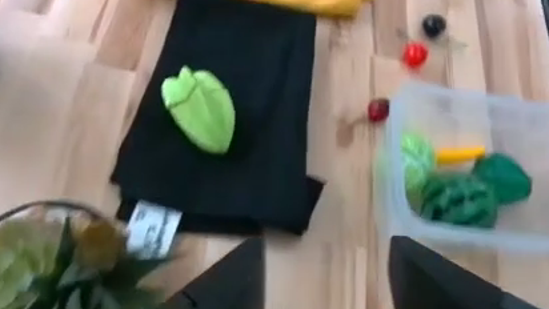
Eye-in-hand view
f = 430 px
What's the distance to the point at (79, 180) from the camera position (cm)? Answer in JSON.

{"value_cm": 35}

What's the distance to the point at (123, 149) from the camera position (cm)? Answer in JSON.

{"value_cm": 36}

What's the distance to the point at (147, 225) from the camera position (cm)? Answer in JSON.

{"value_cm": 34}

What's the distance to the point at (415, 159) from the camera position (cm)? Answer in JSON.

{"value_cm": 35}

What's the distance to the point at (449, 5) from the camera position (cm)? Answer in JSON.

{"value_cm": 51}

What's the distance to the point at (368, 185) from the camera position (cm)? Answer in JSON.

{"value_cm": 39}

